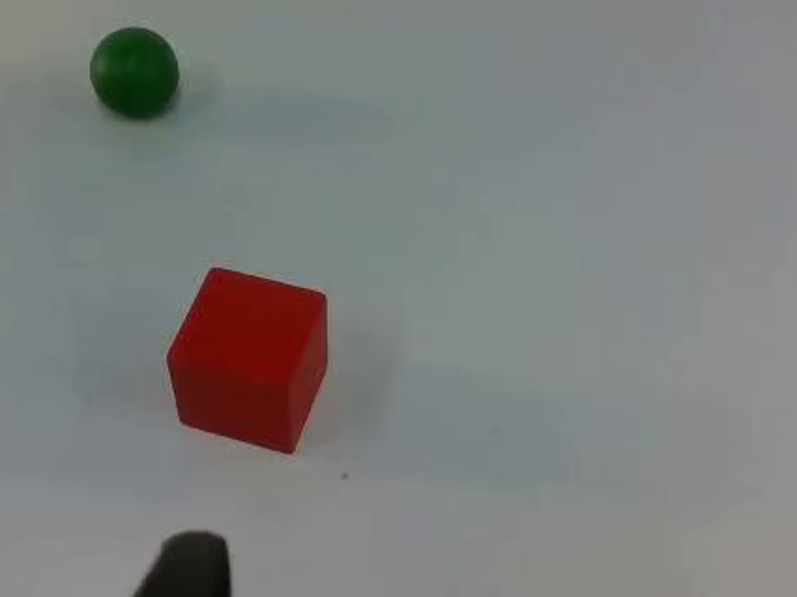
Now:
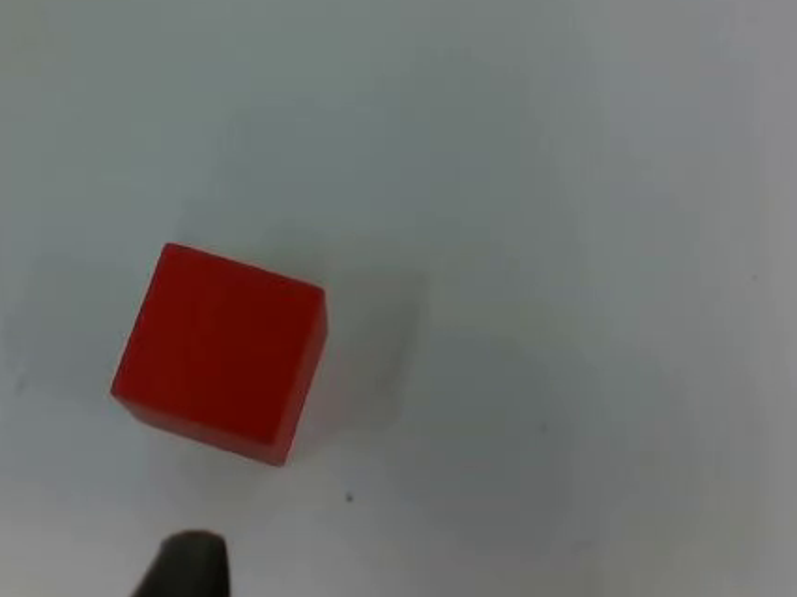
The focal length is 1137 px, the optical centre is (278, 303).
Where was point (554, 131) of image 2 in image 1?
[499, 246]
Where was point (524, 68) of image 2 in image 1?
[475, 207]
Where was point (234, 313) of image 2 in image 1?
[260, 309]
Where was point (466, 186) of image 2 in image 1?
[434, 277]
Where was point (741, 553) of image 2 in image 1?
[659, 521]
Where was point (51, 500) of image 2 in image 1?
[105, 479]
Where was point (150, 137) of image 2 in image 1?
[197, 245]
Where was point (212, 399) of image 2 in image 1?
[241, 361]
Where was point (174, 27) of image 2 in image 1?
[218, 180]
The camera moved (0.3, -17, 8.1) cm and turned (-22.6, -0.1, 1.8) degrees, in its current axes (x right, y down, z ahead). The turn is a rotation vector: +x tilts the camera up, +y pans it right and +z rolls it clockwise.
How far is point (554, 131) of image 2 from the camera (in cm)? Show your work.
Match in image 1: (499, 246)
Lens distortion: small
Without the rotation = (499, 246) rotated by (22.6, 0.1, -1.8) degrees = (515, -247)
Shift in y = -247 − 131 = -378 px
Pixels from centre = -247 − 303 = -550 px
Depth = (focal length × move down − pixels from centre × move ahead) / shift = (1137 × (-17) − (-550) × 8.1) / (-378) = (-19329 − (-4455)) / (-378) = -14874 / (-378) = 39.3 cm
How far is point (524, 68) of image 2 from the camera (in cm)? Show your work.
Match in image 1: (475, 207)
Lens distortion: small
Without the rotation = (475, 207) rotated by (22.6, 0.1, -1.8) degrees = (490, -295)
Shift in y = -295 − 68 = -363 px
Pixels from centre = -295 − 303 = -598 px
Depth = (focal length × move down − pixels from centre × move ahead) / shift = (1137 × (-17) − (-598) × 8.1) / (-363) = (-19329 − (-4843.8)) / (-363) = -14485.2 / (-363) = 39.9 cm
